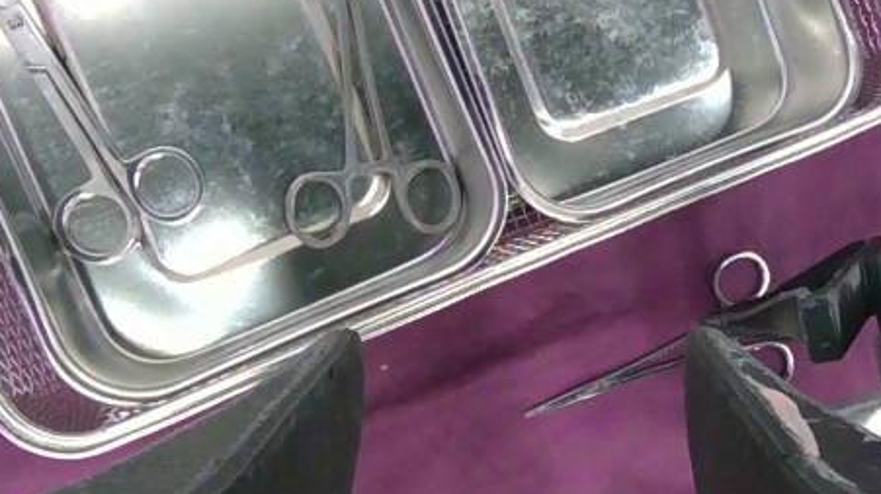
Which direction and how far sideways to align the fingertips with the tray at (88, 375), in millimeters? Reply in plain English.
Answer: The side offset from the fingertips to the tray at (88, 375) works out to 137 millimeters left.
